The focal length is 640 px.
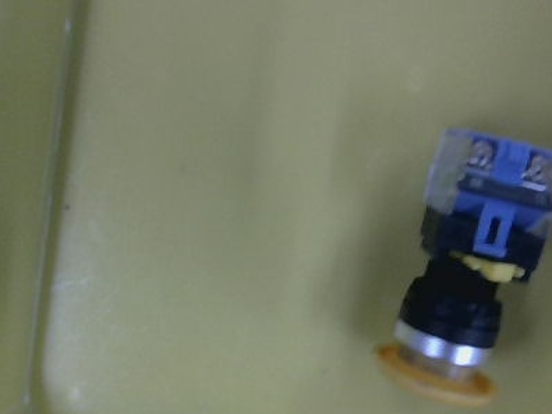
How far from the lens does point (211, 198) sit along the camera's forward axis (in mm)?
210

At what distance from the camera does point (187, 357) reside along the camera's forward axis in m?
0.219

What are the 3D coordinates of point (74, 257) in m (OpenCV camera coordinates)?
(-0.067, 0.017, 0.217)

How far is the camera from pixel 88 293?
0.218 meters

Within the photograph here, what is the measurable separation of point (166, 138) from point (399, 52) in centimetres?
7.8

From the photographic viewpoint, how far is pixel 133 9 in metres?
0.204

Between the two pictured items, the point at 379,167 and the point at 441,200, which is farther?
the point at 379,167

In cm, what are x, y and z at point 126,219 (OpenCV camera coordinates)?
(-4.9, 0.4, 21.4)

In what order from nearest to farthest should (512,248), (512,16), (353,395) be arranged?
(512,248) → (512,16) → (353,395)

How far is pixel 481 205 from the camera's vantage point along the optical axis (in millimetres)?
170

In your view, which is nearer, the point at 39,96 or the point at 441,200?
the point at 441,200

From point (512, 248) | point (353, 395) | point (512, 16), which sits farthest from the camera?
point (353, 395)

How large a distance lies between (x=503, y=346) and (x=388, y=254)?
0.164 ft

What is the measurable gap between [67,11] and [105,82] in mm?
23

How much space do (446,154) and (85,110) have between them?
0.113m

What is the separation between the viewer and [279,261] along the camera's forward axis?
212mm

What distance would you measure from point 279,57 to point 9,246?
10.3 centimetres

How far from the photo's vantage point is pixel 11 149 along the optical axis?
19.7cm

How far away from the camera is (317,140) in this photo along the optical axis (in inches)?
8.08

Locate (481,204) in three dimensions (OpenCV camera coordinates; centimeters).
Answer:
(5.4, -0.1, 17.0)

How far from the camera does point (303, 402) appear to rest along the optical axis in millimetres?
218

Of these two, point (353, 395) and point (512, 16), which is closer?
point (512, 16)

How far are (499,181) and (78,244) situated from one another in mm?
135
